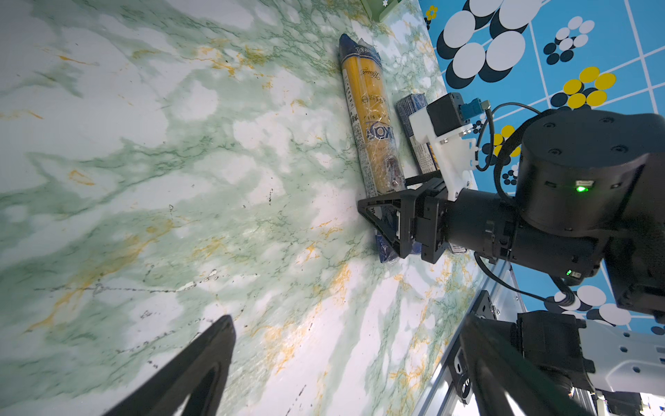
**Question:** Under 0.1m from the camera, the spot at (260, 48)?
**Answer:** No

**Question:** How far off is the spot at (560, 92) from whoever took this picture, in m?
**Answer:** Approximately 0.504m

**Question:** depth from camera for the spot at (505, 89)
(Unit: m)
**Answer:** Approximately 0.567m

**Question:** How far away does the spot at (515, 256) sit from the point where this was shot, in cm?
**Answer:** Approximately 19.5cm

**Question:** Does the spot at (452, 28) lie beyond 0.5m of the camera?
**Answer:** Yes

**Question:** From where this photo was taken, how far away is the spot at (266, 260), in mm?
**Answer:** Approximately 202mm

